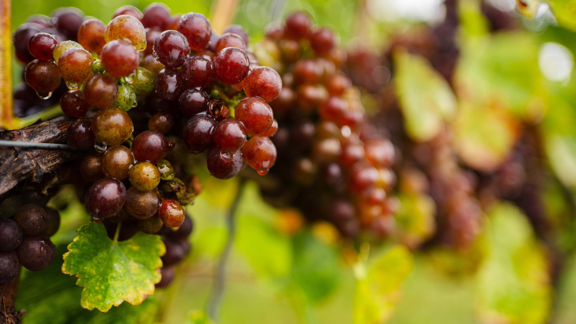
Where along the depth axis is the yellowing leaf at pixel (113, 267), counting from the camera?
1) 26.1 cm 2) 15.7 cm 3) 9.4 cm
2)
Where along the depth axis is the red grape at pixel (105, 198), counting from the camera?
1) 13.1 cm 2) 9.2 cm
1)
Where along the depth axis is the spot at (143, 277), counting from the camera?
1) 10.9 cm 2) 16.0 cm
2)
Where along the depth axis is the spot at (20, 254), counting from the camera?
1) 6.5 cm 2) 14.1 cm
2)
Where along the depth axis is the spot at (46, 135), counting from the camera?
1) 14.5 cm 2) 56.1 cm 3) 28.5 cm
1)
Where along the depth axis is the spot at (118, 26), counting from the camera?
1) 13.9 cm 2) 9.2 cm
1)
